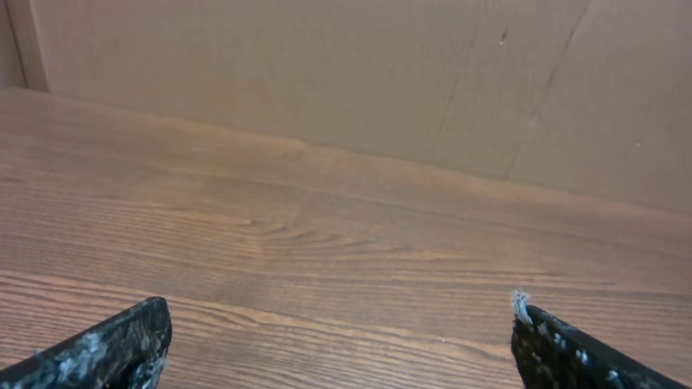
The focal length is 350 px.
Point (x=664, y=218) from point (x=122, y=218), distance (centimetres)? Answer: Just about 82.8 cm.
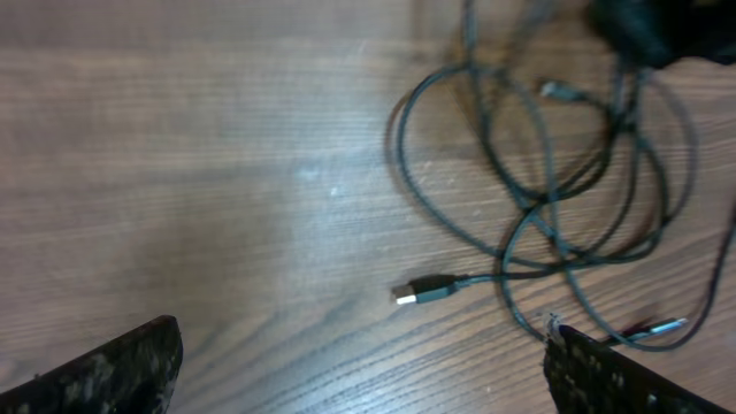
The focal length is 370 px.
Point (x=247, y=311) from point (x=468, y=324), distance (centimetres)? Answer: Just about 14.6 cm.
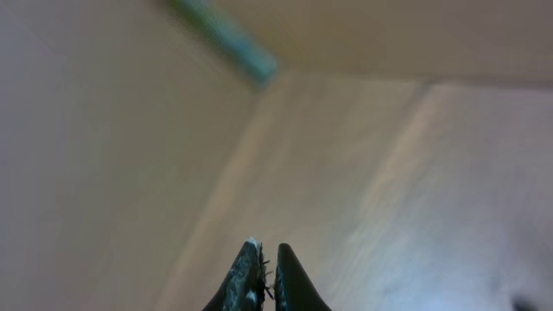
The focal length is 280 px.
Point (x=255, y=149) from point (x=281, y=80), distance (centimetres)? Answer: Just about 18.8 cm.
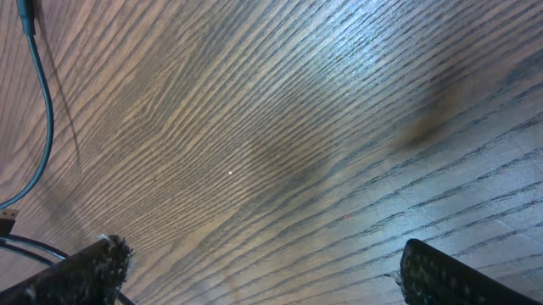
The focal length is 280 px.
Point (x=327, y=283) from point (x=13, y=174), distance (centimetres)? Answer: Just about 34.6 cm.
